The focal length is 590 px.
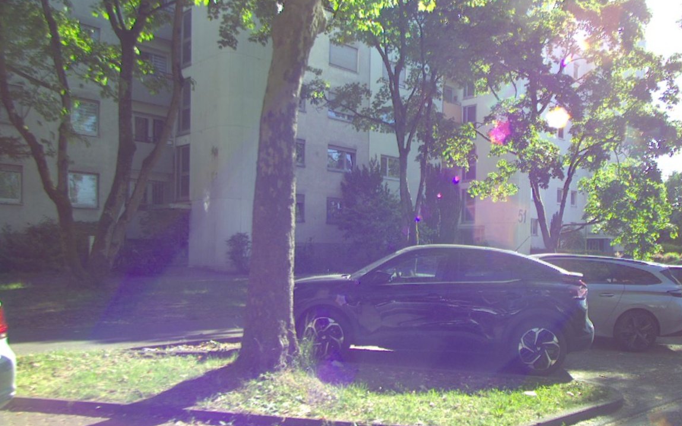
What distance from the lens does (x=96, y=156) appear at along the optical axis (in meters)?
23.9

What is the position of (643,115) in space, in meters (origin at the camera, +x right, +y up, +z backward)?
(12.01, 3.72, -23.08)

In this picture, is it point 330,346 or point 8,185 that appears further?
point 8,185

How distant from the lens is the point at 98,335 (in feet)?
27.4

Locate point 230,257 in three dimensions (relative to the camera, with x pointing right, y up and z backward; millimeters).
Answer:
(-4284, -1704, -23124)

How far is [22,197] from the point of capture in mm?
22086

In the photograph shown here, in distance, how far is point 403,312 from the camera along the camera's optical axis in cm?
724

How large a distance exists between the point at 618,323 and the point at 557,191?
42988 millimetres

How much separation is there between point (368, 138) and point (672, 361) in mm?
27044

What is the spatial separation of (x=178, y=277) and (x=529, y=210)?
27518 mm

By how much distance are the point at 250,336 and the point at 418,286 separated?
231 centimetres

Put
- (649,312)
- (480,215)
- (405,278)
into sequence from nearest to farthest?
(405,278) < (649,312) < (480,215)

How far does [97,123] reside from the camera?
78.9 feet

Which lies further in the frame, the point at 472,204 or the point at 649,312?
the point at 472,204

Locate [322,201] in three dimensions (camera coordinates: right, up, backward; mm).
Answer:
(-927, 555, -31688)

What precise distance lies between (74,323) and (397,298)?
5.42 m

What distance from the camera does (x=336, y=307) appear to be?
769 centimetres

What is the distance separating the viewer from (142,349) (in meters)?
7.30

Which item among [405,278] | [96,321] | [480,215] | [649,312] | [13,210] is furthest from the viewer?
[480,215]

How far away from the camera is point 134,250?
20389 mm

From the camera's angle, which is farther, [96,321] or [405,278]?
[96,321]

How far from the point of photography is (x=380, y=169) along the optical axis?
32.2 m

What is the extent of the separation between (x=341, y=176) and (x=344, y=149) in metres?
1.57
